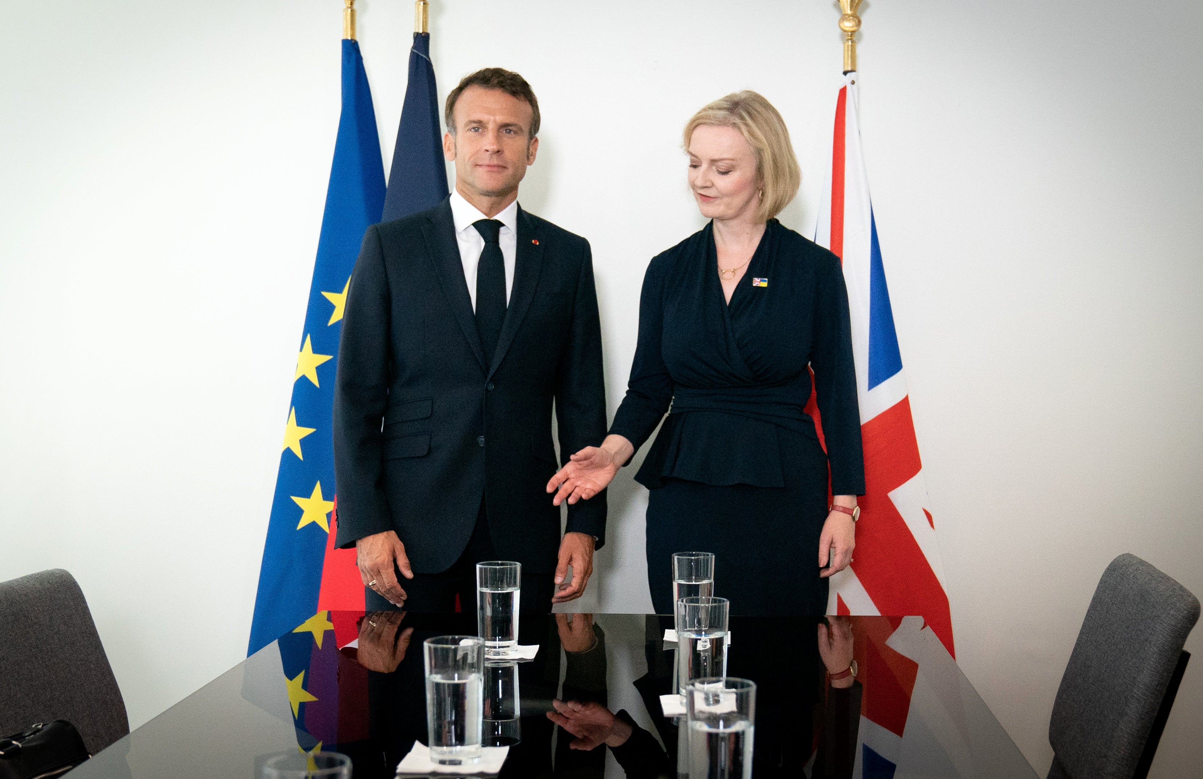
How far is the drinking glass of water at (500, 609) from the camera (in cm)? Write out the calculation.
Opposite edges: (498, 560), (498, 657)
Physical size ≈ 15.6 cm
Apparent size = 657 − 560 = 97 px
Focal length ≈ 950 px
Distance from the camera = focal length × physical size ÷ apparent size = 950 × 15.6 ÷ 97 = 152.8 cm
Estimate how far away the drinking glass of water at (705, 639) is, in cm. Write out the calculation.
Opposite edges: (681, 599), (681, 692)
Physical size ≈ 12.0 cm
Apparent size = 692 − 599 = 93 px
Distance from the camera = focal length × physical size ÷ apparent size = 950 × 12.0 ÷ 93 = 122.6 cm
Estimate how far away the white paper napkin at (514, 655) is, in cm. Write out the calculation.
Opposite edges: (485, 653), (537, 652)
Physical size ≈ 8.5 cm
Apparent size = √((537 − 485)² + (653 − 652)²) = 52 px
Distance from the camera = focal length × physical size ÷ apparent size = 950 × 8.5 ÷ 52 = 155.3 cm
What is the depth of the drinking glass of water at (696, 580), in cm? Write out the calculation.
Opposite edges: (674, 553), (674, 608)
Physical size ≈ 9.3 cm
Apparent size = 608 − 553 = 55 px
Distance from the camera = focal length × physical size ÷ apparent size = 950 × 9.3 ÷ 55 = 160.6 cm
